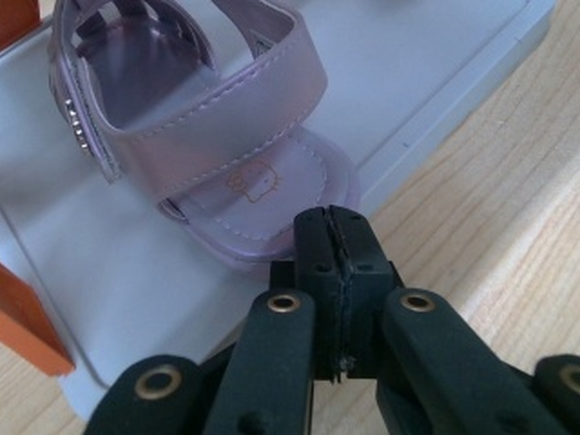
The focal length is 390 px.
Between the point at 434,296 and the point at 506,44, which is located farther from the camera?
the point at 506,44

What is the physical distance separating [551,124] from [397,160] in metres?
0.06

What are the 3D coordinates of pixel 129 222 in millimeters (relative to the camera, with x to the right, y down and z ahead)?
(-62, 2, 150)

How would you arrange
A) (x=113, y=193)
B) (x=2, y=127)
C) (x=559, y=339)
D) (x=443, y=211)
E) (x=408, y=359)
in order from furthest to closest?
1. (x=2, y=127)
2. (x=113, y=193)
3. (x=443, y=211)
4. (x=559, y=339)
5. (x=408, y=359)

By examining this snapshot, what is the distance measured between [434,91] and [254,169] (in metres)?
0.08

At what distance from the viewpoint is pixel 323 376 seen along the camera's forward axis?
80 mm

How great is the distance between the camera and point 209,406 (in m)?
0.06

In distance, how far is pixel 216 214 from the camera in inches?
4.73

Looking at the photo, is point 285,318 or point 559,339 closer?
point 285,318

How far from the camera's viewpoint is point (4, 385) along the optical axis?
0.14 meters

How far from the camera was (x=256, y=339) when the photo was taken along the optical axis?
6.2 cm

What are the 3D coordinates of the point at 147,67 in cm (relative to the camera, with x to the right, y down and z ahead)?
(-6.4, -6.7, 17.4)

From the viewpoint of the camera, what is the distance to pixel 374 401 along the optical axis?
10.8cm

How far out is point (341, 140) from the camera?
5.79 inches

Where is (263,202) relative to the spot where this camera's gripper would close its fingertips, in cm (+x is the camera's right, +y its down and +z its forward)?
(-1.7, -1.1, 0.8)

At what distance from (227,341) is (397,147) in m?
0.09

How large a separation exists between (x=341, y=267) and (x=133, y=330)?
79 millimetres

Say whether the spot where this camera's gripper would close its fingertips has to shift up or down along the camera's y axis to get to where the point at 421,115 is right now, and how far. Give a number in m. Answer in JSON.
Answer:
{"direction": "up", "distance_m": 0.044}

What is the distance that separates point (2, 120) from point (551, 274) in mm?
257

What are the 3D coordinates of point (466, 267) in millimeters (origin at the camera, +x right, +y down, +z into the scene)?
(54, 15, 121)

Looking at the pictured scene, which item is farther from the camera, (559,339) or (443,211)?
(443,211)

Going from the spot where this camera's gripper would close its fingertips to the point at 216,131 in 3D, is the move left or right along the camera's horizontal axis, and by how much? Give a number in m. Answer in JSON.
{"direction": "left", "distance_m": 0.024}

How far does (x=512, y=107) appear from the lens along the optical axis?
0.488 feet

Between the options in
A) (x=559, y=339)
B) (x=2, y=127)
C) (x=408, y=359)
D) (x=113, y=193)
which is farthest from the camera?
(x=2, y=127)

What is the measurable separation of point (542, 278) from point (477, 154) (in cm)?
4.8

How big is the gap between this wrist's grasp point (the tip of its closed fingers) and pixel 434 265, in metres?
0.04

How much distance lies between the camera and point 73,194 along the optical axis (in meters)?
0.16
